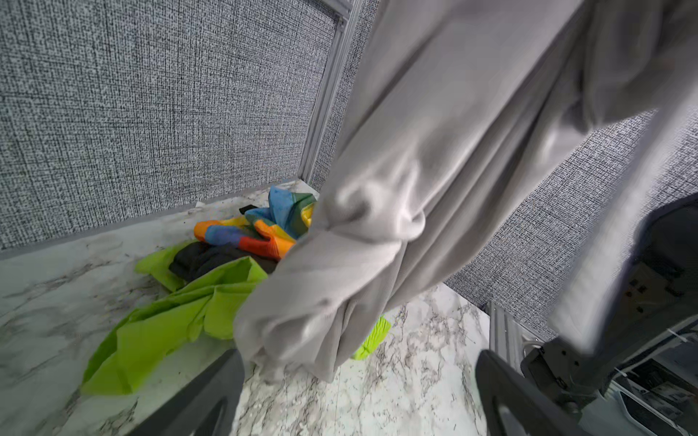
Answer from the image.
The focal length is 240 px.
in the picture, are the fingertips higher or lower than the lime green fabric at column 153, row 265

lower

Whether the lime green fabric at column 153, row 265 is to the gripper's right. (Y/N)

N

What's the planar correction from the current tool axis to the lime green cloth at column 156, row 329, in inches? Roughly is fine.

8 inches to the left and 5 inches down

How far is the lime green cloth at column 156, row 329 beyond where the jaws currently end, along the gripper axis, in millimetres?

123 millimetres

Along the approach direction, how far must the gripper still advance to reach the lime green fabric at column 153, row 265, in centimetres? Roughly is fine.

24 centimetres

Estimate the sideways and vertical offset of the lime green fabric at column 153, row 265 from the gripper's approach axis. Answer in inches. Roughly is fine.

12 inches to the left and 5 inches down

